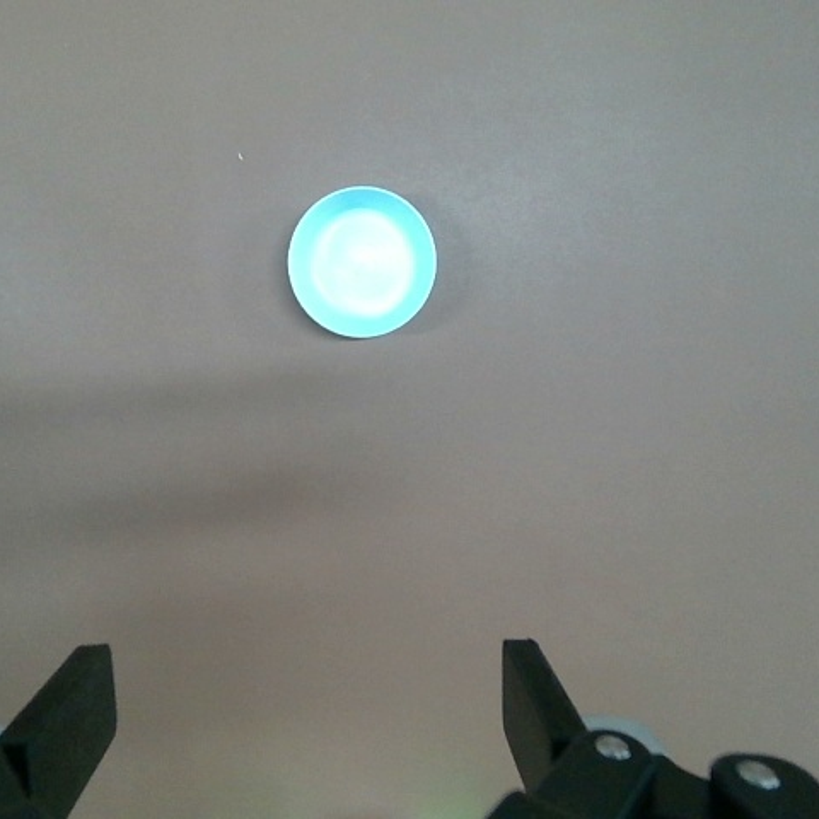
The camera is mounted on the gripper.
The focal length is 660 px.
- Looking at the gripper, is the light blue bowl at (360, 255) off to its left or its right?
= right
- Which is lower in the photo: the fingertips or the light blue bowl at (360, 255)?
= the fingertips
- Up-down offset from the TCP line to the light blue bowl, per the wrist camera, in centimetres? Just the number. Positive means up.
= 14.7
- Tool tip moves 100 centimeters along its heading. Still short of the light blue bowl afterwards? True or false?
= false
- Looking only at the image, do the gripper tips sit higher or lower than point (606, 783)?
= higher
